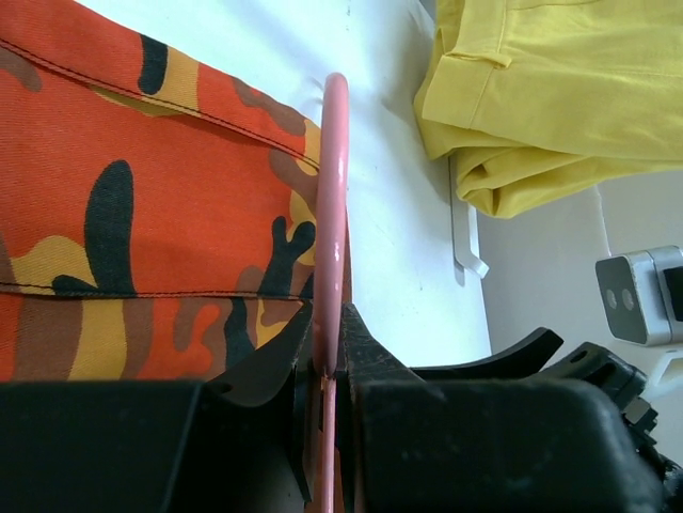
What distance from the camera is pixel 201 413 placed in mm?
37

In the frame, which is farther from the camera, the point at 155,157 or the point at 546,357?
the point at 546,357

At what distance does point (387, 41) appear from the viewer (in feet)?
1.39

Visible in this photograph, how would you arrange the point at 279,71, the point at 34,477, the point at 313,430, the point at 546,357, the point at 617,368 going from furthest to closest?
the point at 279,71 > the point at 546,357 > the point at 617,368 > the point at 313,430 > the point at 34,477

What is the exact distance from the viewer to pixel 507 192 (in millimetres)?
412

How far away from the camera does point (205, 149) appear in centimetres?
17.5

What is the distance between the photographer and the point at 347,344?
0.10 meters

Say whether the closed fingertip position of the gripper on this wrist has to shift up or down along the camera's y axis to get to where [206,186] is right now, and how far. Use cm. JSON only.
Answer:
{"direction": "up", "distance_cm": 4.8}

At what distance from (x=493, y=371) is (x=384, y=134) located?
0.783ft

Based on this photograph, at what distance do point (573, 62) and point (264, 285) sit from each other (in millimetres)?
302

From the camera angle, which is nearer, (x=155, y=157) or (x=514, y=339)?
(x=155, y=157)

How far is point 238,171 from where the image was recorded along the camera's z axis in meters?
0.19

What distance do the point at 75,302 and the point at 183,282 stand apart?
0.04 meters

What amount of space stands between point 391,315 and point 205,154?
7.73 inches

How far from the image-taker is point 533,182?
15.39 inches

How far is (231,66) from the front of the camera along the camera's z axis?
23.0cm

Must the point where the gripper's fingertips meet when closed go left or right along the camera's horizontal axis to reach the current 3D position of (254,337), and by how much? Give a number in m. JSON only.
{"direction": "left", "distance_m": 0.035}

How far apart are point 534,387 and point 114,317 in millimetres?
136

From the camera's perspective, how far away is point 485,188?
0.42m

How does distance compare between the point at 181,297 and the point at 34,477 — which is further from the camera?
the point at 181,297

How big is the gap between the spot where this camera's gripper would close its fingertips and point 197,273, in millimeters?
55

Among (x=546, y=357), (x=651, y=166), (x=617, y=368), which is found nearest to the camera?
(x=617, y=368)

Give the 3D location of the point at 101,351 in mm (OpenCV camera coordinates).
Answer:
(-76, 28, 130)

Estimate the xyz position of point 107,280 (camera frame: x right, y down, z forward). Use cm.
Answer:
(-7.8, 0.6, 13.6)

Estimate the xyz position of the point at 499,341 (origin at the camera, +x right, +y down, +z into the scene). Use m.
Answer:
(0.212, 0.107, 0.567)

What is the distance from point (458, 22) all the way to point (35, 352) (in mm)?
454

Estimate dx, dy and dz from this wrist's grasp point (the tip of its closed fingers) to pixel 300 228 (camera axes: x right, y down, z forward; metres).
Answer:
(-0.016, -0.034, 0.061)
